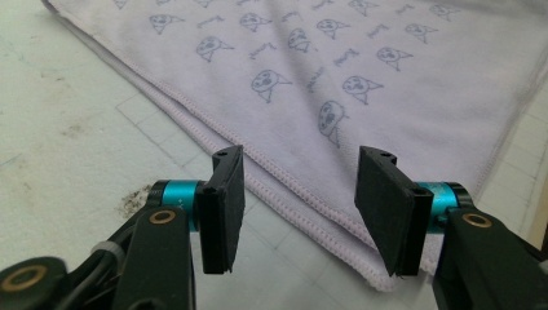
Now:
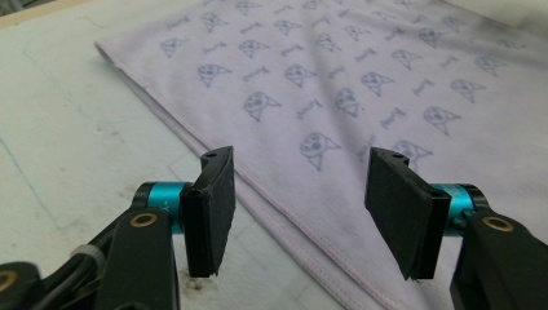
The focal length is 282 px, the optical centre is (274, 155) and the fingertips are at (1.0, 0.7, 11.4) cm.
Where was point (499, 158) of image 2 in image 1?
[447, 88]
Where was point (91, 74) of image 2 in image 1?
[35, 26]
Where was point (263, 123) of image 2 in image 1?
[214, 63]
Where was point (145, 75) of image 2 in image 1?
[92, 23]
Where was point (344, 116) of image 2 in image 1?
[297, 56]
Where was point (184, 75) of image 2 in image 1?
[134, 24]
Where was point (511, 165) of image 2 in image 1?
[457, 94]
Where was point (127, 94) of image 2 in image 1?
[74, 44]
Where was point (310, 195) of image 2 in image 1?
[259, 124]
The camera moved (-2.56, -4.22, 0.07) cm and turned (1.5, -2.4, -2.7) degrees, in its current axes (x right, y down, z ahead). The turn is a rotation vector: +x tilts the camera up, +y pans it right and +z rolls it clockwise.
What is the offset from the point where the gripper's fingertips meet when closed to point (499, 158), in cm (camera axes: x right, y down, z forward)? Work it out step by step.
Match in image 1: (447, 88)
Lens distortion: small
Without the rotation = (447, 88) rotated by (-1.5, 2.4, 2.7) degrees = (466, 103)
Shift in y = 103 - 158 = -55 px
Pixels from centre = 103 - 155 = -52 px
Depth = (focal length * move down - pixels from centre * move ahead) / shift = (282 * (-4.22) - (-52) * 0.07) / (-55) = (-1190.04 - (-3.64)) / (-55) = -1186.4 / (-55) = 21.6 cm
Right of the camera ≈ 17.5 cm
Down from the camera ≈ 0.2 cm
From the fingertips = (right, down, depth) - fingertips = (17.5, 0.2, 21.6) - (1.0, 0.7, 11.4) = (16.5, -0.5, 10.2) cm
If I closed now, would that point be between the fingertips? no
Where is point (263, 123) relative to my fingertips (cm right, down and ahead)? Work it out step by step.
Match in image 1: (214, 63)
Lens distortion: small
Without the rotation = (214, 63) rotated by (-1.5, 2.4, 2.7) degrees = (231, 69)
Shift in y = 69 - 123 = -54 px
Pixels from centre = 69 - 155 = -86 px
Depth = (focal length * move down - pixels from centre * move ahead) / shift = (282 * (-4.22) - (-86) * 0.07) / (-54) = (-1190.04 - (-6.02)) / (-54) = -1184.02 / (-54) = 21.9 cm
Right of the camera = (x - centre x) * depth / focal length = (263 - 274) * 21.9 / 282 = -0.9 cm
Down from the camera = (y - centre y) * depth / focal length = (123 - 155) * 21.9 / 282 = -2.5 cm
From the fingertips = (right, down, depth) - fingertips = (-0.9, -2.5, 21.9) - (1.0, 0.7, 11.4) = (-1.9, -3.2, 10.5) cm
If I closed now, would that point be between the fingertips? no
